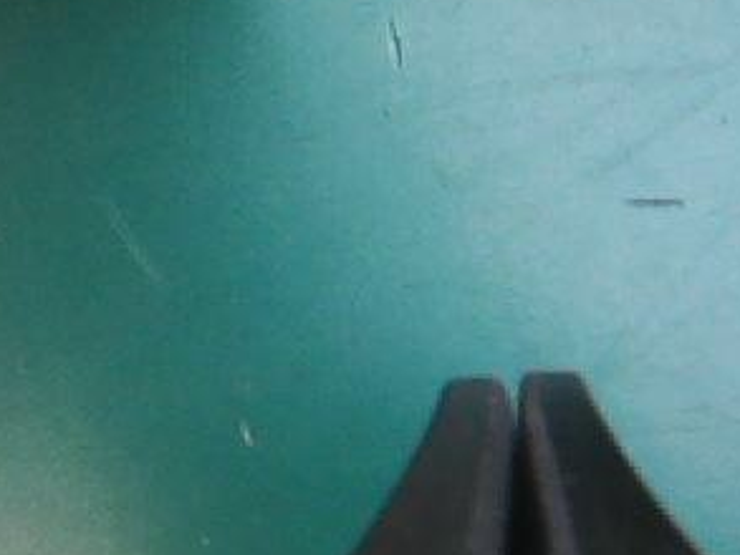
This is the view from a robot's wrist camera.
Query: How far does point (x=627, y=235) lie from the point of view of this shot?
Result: 7.8 inches
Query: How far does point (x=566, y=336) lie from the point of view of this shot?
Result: 7.7 inches
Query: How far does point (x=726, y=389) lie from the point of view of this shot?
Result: 7.6 inches
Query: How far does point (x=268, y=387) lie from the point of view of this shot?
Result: 7.9 inches
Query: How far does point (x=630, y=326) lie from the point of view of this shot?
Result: 7.7 inches
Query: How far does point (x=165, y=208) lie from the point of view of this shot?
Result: 8.1 inches
